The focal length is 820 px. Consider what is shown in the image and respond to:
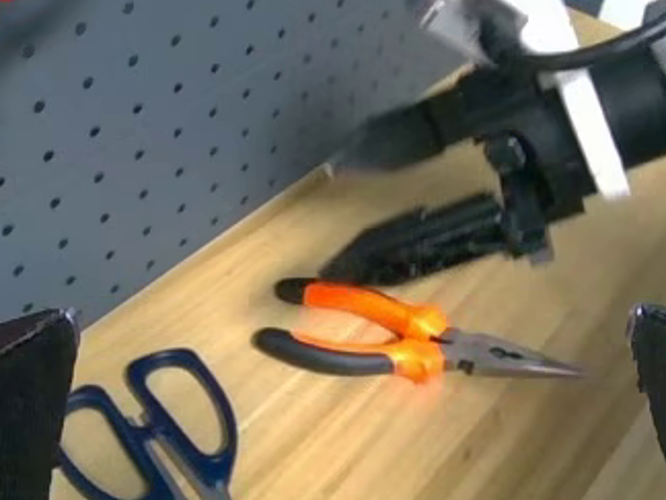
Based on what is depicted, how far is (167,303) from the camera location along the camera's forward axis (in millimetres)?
413

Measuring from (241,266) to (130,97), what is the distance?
122mm

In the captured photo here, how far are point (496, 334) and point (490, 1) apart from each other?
19.4cm

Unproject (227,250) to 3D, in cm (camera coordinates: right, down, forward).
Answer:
(-5.9, 0.0, 44.3)

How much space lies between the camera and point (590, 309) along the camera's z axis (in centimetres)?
43.4

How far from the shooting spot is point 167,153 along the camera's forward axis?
387 mm

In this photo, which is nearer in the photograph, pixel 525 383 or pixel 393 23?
pixel 525 383

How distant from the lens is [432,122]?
0.36 metres

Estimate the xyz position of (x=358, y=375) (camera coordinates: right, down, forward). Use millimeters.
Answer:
(12, 60, 390)

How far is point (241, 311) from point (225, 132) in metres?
0.09

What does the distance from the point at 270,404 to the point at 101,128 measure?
0.479 feet

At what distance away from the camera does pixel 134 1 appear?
0.32 m

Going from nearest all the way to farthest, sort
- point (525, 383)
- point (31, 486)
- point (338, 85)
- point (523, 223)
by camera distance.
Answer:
point (31, 486) → point (523, 223) → point (525, 383) → point (338, 85)

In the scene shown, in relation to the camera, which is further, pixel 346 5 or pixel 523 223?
pixel 346 5

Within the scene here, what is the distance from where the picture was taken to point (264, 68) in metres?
0.41

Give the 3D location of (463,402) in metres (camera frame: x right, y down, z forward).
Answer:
(0.061, 0.072, 0.386)

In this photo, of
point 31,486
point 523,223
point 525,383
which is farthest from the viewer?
point 525,383

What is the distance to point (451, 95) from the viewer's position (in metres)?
0.34

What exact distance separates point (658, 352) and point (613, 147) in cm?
21.2

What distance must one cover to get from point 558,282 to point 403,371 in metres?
0.11

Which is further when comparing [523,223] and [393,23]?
[393,23]

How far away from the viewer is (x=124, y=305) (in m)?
0.41

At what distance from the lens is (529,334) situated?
418mm
